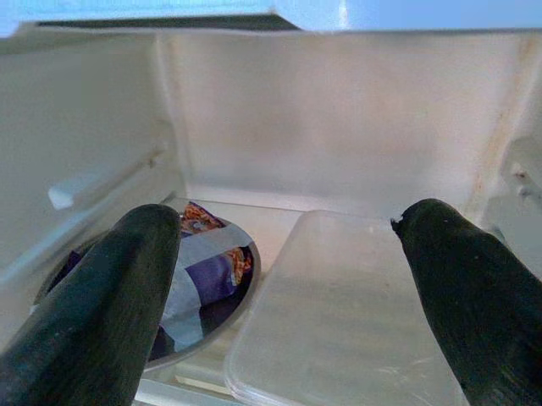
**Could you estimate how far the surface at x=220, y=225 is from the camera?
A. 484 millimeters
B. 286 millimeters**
B. 286 millimeters

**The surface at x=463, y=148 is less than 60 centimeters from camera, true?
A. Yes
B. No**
A. Yes

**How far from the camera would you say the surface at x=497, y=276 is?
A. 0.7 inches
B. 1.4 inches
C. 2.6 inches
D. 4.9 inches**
C. 2.6 inches

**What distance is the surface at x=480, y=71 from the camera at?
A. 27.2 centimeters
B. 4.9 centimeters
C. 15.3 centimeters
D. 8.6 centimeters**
A. 27.2 centimeters

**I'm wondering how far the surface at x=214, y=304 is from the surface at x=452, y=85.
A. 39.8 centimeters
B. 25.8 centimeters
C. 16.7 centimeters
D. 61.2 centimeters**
B. 25.8 centimeters

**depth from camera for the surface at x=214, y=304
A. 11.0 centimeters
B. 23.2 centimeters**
B. 23.2 centimeters

